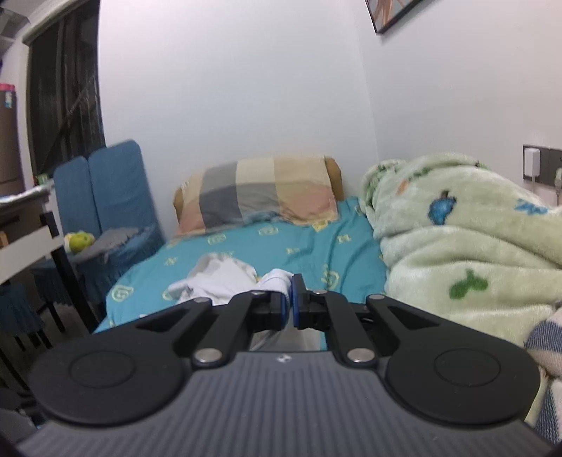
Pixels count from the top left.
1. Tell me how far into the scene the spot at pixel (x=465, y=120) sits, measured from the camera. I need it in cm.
It's 61 cm away.
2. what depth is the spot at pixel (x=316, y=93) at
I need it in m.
Close to 1.24 m.
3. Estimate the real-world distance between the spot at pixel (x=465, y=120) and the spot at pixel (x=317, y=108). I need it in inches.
Close to 31 in.
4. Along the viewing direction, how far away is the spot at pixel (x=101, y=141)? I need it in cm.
Approximately 127 cm.
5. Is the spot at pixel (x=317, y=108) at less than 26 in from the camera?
nope
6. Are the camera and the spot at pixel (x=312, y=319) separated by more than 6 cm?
yep
